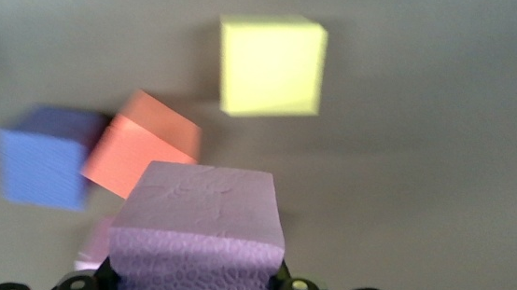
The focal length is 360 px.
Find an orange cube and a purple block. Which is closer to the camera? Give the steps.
Orange cube: at (146, 132), depth ≈ 25.5 cm
Purple block: at (196, 241), depth ≈ 11.6 cm
Depths: 11.6 < 25.5
Closer to the camera: purple block
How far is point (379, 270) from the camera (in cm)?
38.9
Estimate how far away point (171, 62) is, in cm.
29.7
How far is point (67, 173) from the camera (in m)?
0.268
